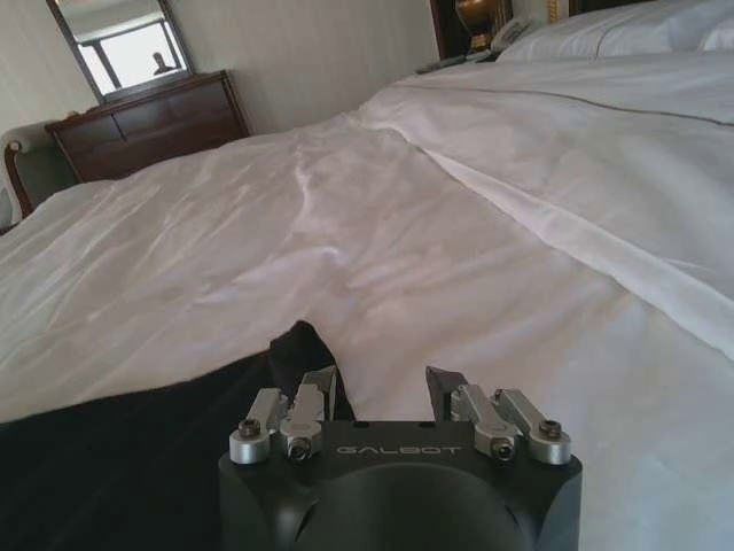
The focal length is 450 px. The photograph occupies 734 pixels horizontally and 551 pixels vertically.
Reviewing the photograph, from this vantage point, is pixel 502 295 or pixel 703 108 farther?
pixel 703 108

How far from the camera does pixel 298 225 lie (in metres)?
0.67

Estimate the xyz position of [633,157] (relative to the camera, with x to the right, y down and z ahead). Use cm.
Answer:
(25.1, -11.2, 41.1)

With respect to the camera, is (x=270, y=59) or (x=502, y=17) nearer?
(x=502, y=17)

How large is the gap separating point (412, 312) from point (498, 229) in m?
0.15

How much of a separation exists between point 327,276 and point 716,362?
34.5cm

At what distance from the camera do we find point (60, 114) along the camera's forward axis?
3.08 m

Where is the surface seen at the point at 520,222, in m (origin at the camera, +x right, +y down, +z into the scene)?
(0.166, -0.060, 0.471)

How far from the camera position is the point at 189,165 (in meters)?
1.39

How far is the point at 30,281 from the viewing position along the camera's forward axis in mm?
753

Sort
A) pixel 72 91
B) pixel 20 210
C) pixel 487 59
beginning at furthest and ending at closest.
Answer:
pixel 72 91, pixel 20 210, pixel 487 59

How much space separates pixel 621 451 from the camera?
0.768 feet

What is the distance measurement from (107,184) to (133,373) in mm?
1313

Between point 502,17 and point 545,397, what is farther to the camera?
point 502,17

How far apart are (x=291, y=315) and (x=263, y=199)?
17.05 inches

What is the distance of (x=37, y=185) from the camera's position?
2696 mm

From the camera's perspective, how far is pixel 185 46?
3.06 metres

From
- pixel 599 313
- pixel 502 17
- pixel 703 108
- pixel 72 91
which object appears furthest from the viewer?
pixel 72 91

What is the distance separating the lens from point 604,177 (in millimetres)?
407

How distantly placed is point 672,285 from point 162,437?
37.1cm

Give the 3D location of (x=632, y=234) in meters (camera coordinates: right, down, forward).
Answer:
(0.204, -0.033, 0.336)

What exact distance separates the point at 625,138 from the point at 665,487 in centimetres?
36.0

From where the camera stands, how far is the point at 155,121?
9.209 ft
